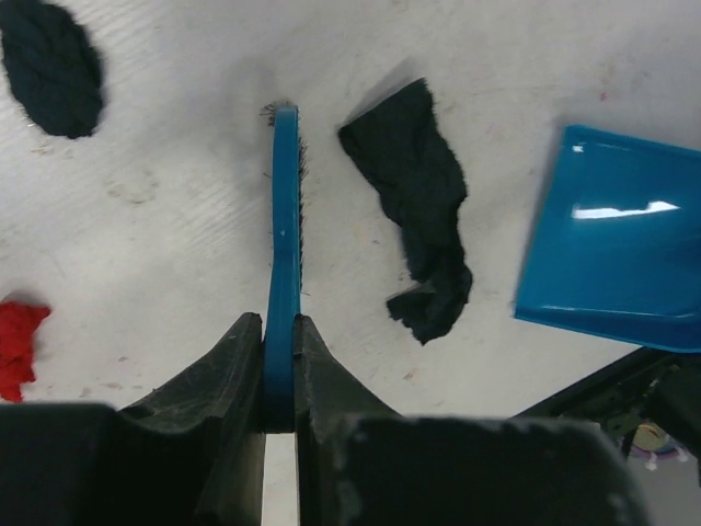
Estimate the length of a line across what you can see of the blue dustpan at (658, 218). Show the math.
True size ≈ 12.5 cm
Edge pixels: (632, 342), (674, 146)
Size in pixels = √((674 - 632)² + (342 - 146)²) = 200 px
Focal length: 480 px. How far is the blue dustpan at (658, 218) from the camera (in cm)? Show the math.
Depth = focal length × true size / size in pixels = 480 × 12.5 / 200 = 30.0 cm
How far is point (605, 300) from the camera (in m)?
0.316
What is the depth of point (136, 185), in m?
0.231
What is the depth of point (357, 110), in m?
0.236
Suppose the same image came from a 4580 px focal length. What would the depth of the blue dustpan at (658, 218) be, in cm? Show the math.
Depth = focal length × true size / size in pixels = 4580 × 12.5 / 200 = 286.2 cm
